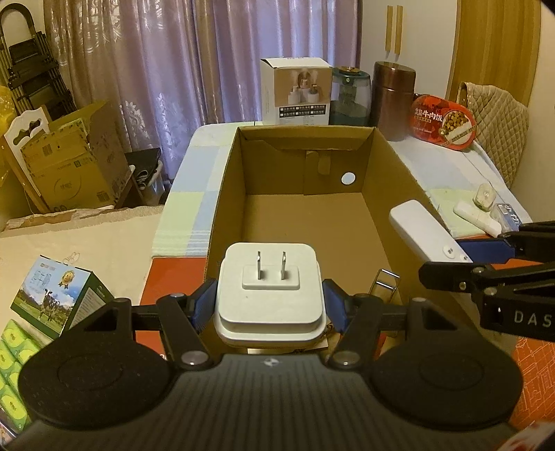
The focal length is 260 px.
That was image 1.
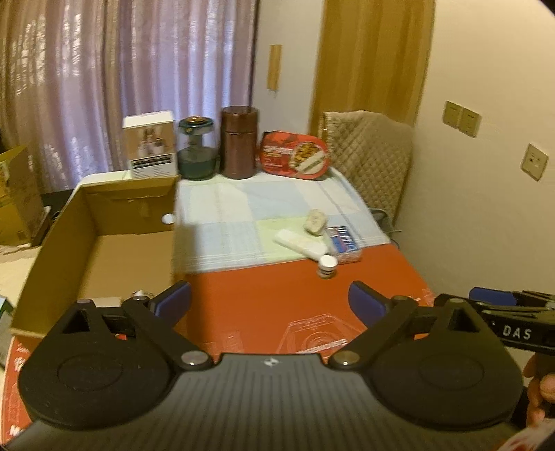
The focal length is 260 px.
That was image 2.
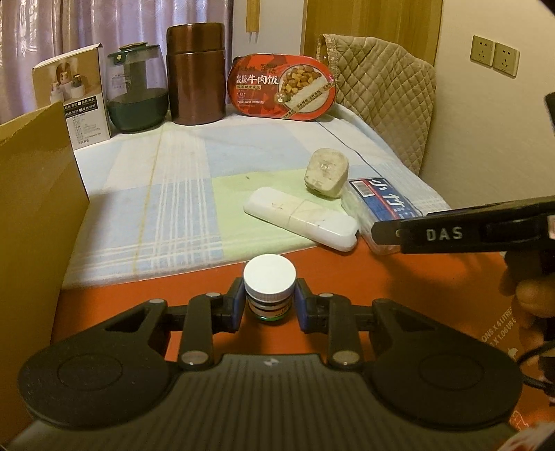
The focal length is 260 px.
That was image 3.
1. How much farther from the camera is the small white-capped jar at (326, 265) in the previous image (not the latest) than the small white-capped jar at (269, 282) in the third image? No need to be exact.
30 cm
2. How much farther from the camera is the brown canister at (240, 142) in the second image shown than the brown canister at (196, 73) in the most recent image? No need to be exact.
28 cm
